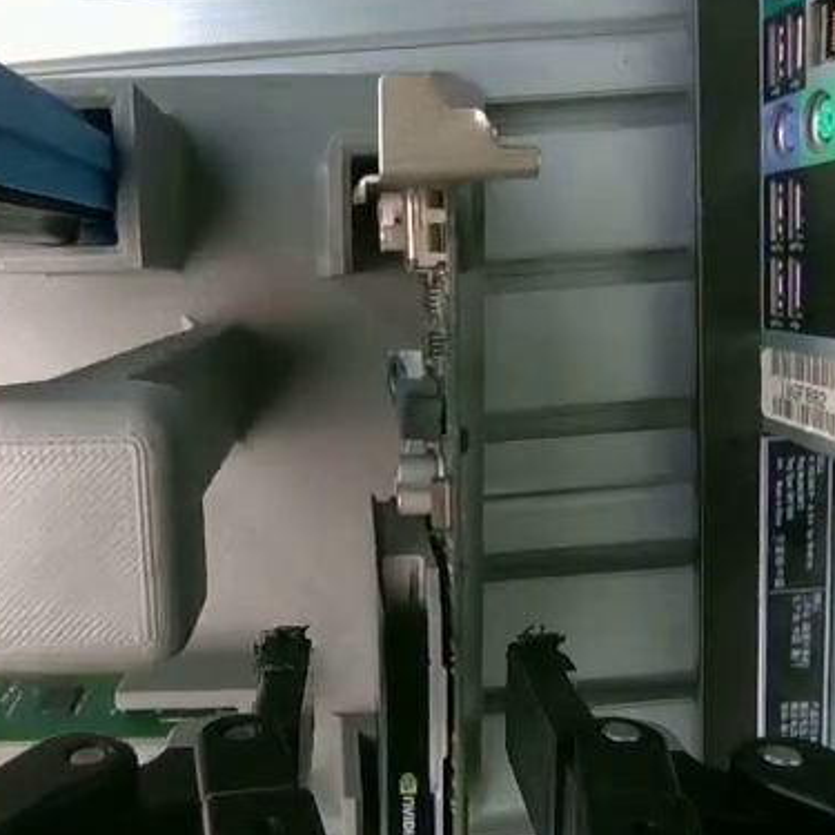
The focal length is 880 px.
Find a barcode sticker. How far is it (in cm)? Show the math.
Location: (800, 399)
Edges: (802, 430), (807, 355)
Size in the image = √((807 − 802)² + (430 − 355)²) = 75 px
Actual size ≈ 1.8 cm
Distance = focal length × actual size ÷ size in the image = 880 × 1.8 ÷ 75 = 21.1 cm
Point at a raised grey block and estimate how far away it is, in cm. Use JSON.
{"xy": [52, 533], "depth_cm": 8.9}
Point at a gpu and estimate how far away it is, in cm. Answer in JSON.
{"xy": [426, 533], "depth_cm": 16.6}
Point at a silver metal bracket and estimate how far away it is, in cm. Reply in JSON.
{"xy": [430, 143], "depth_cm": 10.2}
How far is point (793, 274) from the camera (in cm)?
19.9
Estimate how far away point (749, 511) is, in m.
0.23
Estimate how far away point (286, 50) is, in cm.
22.0
